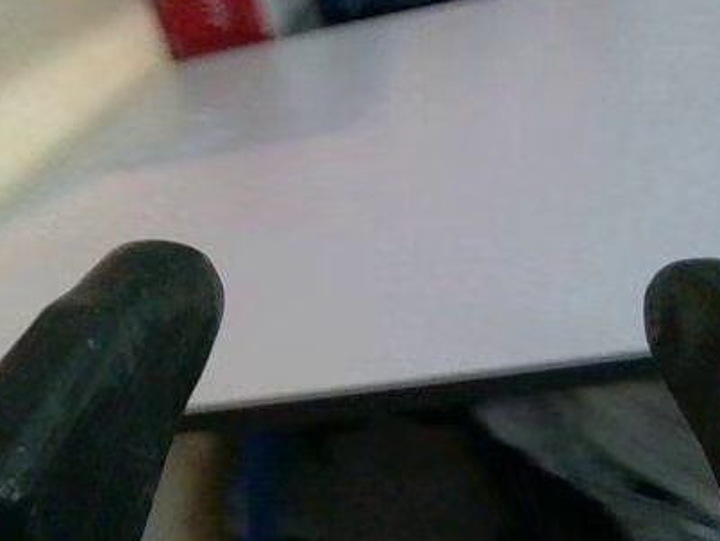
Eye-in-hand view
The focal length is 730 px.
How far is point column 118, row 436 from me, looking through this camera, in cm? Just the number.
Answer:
7.4
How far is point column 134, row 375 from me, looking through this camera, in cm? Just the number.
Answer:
7.6
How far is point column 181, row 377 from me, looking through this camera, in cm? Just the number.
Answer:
8.9
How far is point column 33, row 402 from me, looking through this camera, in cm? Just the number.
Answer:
6.4
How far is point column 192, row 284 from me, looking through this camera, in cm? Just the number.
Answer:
8.9
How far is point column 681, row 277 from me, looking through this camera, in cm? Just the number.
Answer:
9.4
